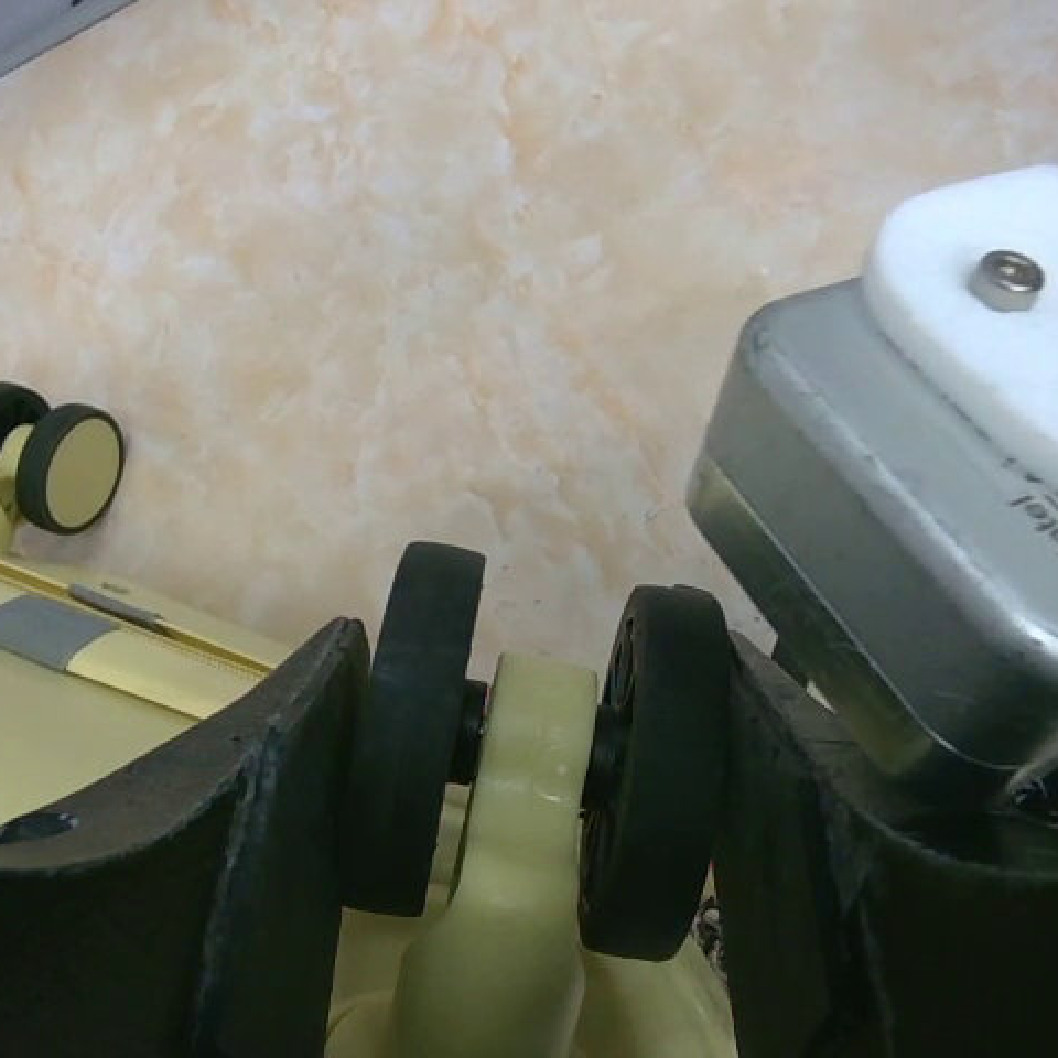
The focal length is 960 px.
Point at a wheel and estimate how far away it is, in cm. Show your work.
Position in the image: (649, 666)
Opposite edges: (629, 958), (686, 589)
Size in pixels = sqrt((686 - 629)**2 + (958 - 589)**2) = 373 px
Real size ~ 4.8 cm
Depth = focal length * real size / size in pixels = 960 * 4.8 / 373 = 12.4 cm
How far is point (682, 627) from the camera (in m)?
0.126
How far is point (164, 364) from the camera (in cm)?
41.8
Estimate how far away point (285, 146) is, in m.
0.413
